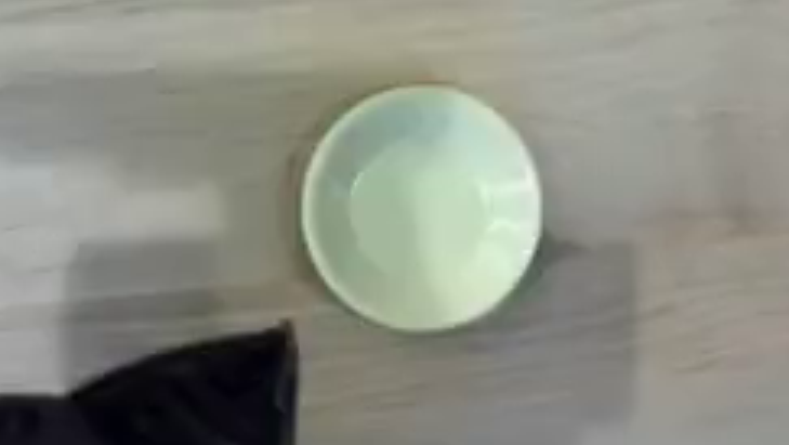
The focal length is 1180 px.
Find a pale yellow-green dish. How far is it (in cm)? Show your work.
Position in the image: (423, 193)
Opposite edges: (420, 86), (420, 329)
Size in the image = 329 − 86 = 243 px
Physical size ≈ 8.0 cm
Depth = focal length × physical size / size in the image = 1180 × 8.0 / 243 = 38.8 cm
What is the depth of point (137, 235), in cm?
38.7
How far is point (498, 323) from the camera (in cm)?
40.3
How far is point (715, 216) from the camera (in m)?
0.411
